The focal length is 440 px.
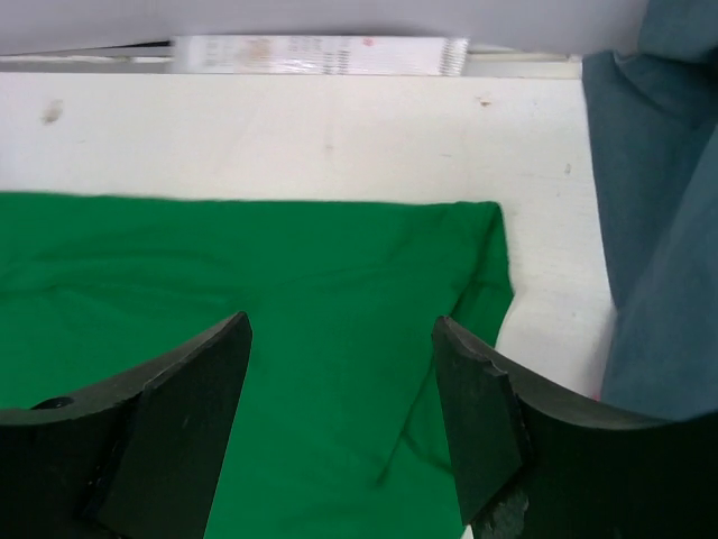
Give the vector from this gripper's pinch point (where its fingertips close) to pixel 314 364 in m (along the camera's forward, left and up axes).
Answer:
(0.206, 0.030, -0.054)

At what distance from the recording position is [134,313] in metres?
0.437

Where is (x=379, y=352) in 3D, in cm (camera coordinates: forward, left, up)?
(33.7, -1.6, -5.8)

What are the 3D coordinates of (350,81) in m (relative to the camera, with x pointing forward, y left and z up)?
(0.380, 0.008, 0.169)

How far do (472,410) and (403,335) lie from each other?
22.6cm

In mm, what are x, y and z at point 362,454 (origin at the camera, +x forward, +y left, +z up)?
(336, -3, -136)

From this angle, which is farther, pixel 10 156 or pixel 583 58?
pixel 10 156

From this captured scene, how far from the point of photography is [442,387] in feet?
0.450

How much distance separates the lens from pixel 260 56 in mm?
431

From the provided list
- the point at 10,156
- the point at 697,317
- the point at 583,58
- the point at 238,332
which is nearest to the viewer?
the point at 238,332

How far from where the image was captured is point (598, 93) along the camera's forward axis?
12.04 inches

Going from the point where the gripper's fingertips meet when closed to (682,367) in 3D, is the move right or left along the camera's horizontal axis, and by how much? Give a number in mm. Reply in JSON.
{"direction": "right", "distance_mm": 158}

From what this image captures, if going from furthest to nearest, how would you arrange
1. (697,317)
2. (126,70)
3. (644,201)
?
(126,70)
(644,201)
(697,317)

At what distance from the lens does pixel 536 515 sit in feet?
0.237

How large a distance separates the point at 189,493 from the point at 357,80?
1.169 feet

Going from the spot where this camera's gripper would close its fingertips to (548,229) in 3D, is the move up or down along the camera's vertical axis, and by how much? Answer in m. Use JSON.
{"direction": "up", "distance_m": 0.050}

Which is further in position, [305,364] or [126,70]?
[126,70]

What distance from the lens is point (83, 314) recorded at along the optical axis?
464mm

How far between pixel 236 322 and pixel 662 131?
0.302 meters

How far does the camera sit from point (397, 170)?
357 mm

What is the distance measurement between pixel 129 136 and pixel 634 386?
0.506 metres

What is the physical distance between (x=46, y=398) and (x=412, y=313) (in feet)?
1.382

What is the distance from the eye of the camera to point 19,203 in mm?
516

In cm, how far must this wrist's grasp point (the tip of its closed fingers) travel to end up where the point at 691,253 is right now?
18.6

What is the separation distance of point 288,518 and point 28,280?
0.396 metres

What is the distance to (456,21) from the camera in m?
0.344

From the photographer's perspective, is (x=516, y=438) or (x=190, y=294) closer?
(x=516, y=438)
